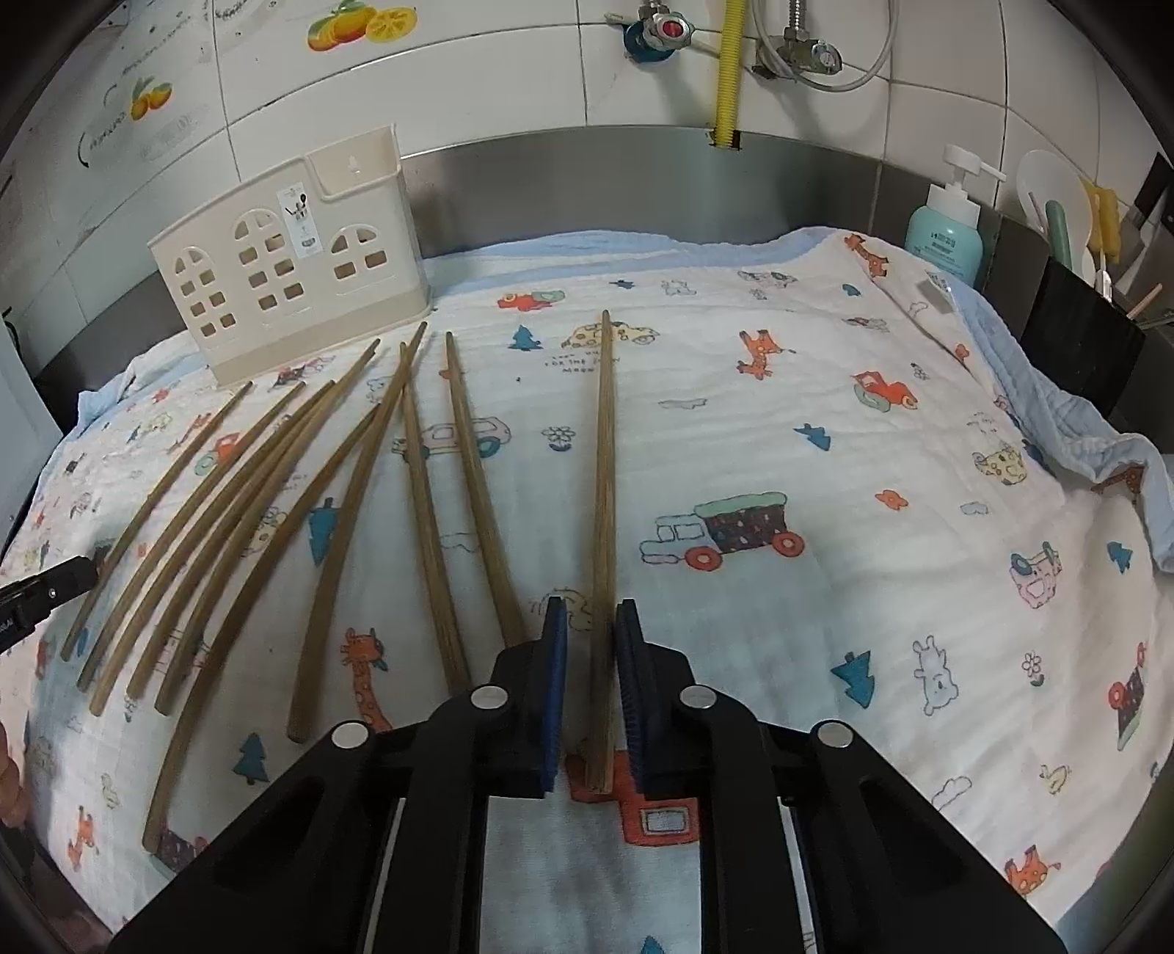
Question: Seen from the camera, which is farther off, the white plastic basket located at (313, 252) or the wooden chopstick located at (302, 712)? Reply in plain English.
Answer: Probably the white plastic basket.

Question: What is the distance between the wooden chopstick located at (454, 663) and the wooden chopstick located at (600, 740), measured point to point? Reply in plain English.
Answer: 5.0 centimeters

